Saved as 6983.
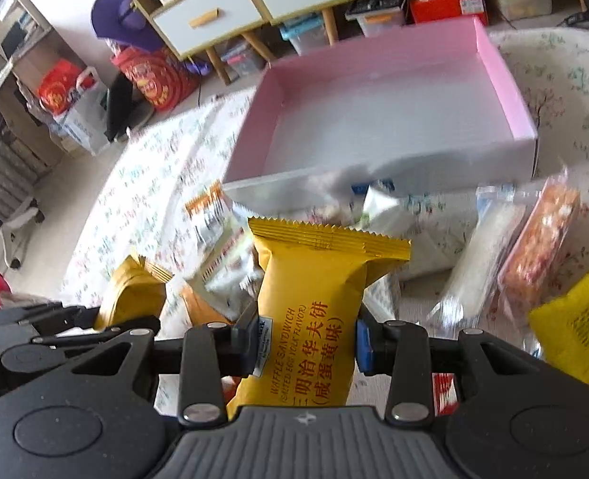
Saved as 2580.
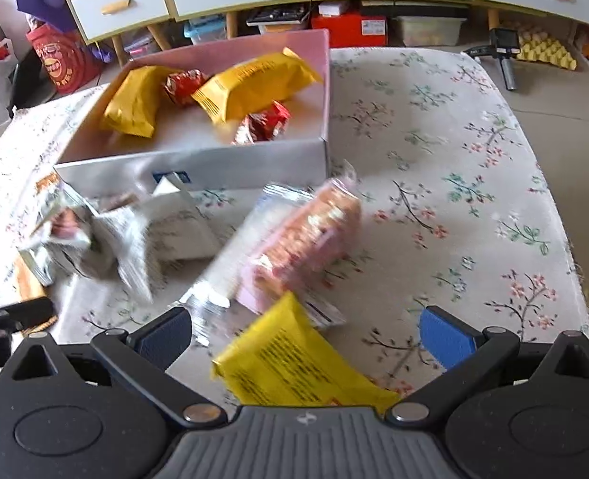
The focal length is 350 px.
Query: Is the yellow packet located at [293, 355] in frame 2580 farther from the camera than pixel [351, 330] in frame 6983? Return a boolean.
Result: true
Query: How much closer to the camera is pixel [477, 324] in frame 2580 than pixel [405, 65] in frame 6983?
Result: 0.159 m
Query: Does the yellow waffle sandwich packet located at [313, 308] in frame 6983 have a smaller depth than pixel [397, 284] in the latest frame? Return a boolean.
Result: true
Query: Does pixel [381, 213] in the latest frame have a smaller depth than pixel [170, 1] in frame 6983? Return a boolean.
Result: true
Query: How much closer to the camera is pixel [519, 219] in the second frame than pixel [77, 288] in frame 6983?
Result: 0.205 m
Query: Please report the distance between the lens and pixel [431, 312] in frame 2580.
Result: 0.116 m
